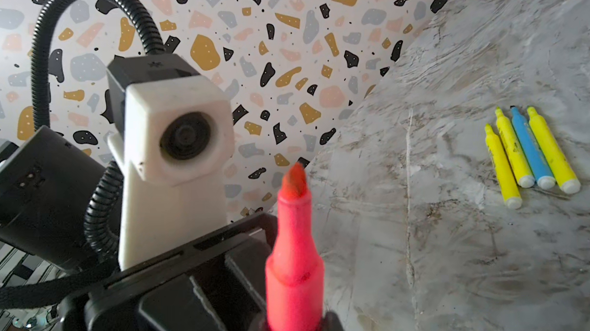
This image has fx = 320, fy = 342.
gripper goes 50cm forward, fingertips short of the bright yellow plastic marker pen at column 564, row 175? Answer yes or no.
no
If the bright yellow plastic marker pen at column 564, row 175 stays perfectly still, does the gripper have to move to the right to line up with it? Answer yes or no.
yes
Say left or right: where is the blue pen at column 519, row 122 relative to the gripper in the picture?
right
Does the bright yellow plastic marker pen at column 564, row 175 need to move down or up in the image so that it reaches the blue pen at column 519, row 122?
up
